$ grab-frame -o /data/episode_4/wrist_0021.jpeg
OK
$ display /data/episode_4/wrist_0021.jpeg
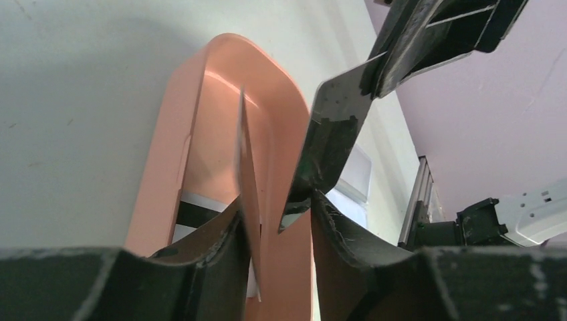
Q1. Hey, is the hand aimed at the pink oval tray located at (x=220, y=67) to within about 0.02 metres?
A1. No

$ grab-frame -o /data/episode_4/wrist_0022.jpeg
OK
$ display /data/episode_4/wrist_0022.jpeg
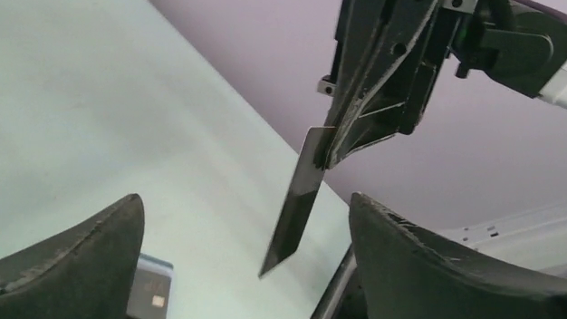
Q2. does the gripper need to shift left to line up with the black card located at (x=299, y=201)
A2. No

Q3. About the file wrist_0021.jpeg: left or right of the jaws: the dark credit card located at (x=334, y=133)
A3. right

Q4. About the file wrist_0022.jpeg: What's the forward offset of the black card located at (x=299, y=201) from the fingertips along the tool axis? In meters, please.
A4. 0.037

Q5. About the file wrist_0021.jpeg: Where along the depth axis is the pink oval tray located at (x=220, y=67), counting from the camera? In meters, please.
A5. 0.197

